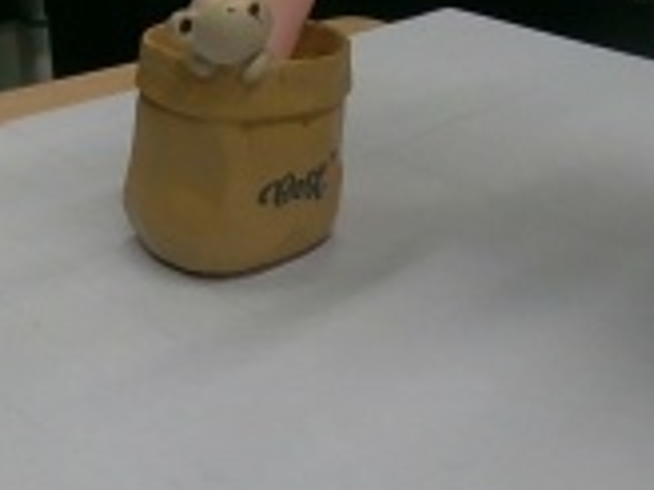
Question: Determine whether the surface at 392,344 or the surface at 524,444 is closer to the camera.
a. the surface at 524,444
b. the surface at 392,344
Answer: a

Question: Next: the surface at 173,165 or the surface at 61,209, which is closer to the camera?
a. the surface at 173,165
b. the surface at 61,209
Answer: a

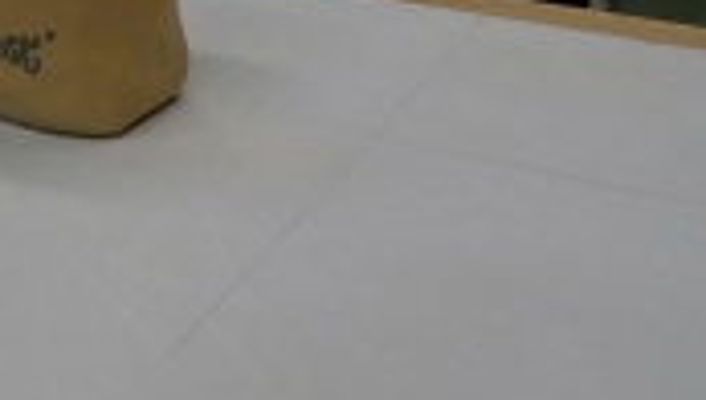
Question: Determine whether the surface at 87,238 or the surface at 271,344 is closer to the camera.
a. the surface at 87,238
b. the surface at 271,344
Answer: b

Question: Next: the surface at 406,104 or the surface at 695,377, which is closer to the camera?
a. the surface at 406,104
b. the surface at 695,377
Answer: b

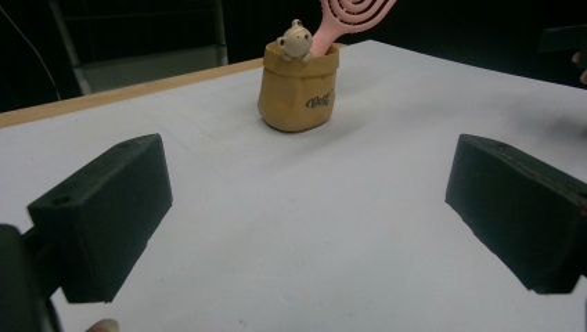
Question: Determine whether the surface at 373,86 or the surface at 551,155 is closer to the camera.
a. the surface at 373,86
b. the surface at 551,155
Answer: b

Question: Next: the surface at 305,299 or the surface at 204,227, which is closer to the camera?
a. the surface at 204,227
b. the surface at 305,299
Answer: b

